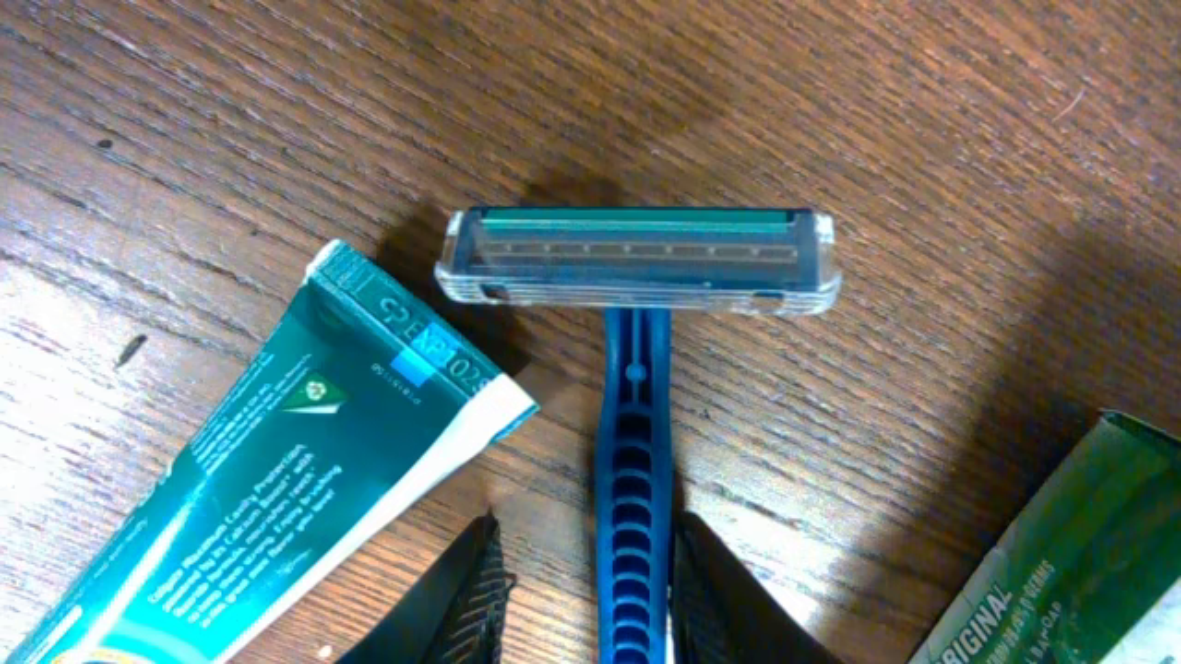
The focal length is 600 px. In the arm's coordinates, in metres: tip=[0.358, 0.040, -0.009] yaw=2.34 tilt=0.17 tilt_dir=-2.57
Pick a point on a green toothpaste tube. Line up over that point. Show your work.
Green toothpaste tube: at (366, 403)
Spot straight below the gripper: (586, 544)
Offset right in the picture ≈ -0.029 m
Offset up in the picture ≈ 0.029 m
Picture right, in the arm's axes = (cos(yaw), sin(yaw)) = (cos(2.34), sin(2.34)) = (-0.696, 0.718)
Picture up, in the arm's axes = (-sin(yaw), cos(yaw)) = (-0.718, -0.696)
Move = offset right × picture right + offset up × picture up = -0.029 × (-0.696, 0.718) + 0.029 × (-0.718, -0.696) = (-0.001, -0.041) m
Goal = tip + move = (0.358, 0.040) + (-0.001, -0.041) = (0.357, -0.001) m
Distance to move = √((-0.001)² + (-0.041)²) = 0.041 m
Already lined up (within 0.02 m)? 0.041 ≥ 0.02, so no
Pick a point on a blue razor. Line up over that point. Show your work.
Blue razor: at (641, 260)
Spot straight below the gripper: (586, 544)
Offset right in the picture ≈ 0.006 m
Offset up in the picture ≈ 0.049 m
Picture right, in the arm's axes = (cos(yaw), sin(yaw)) = (cos(2.34), sin(2.34)) = (-0.696, 0.718)
Picture up, in the arm's axes = (-sin(yaw), cos(yaw)) = (-0.718, -0.696)
Move = offset right × picture right + offset up × picture up = 0.006 × (-0.696, 0.718) + 0.049 × (-0.718, -0.696) = (-0.039, -0.030) m
Goal = tip + move = (0.358, 0.040) + (-0.039, -0.030) = (0.319, 0.010) m
Distance to move = √((-0.039)² + (-0.030)²) = 0.049 m
Already lined up (within 0.02 m)? 0.049 ≥ 0.02, so no
